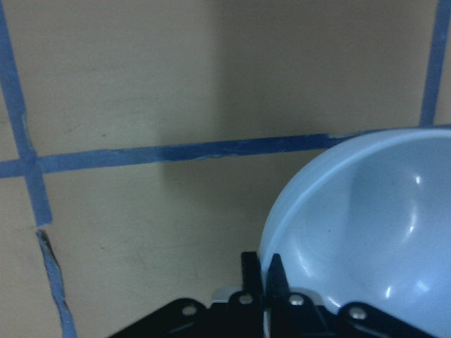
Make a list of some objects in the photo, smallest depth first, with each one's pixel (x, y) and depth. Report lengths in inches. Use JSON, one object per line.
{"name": "blue tape", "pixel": [9, 77], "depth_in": 6.8}
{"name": "blue tape", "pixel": [12, 168], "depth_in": 7.4}
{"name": "blue tape", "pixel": [98, 158], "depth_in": 7.5}
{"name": "blue tape", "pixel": [437, 50], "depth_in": 7.6}
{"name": "blue tape", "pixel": [53, 271], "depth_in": 8.3}

